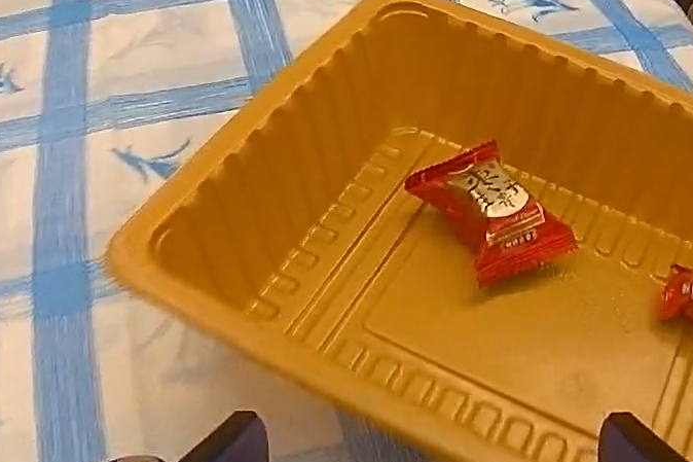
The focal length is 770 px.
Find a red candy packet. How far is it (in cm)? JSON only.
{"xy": [514, 236], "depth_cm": 32.4}
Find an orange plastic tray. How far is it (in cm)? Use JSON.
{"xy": [286, 241], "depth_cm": 33.0}
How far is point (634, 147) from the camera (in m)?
0.354
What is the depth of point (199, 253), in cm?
27.9
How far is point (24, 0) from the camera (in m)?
0.448
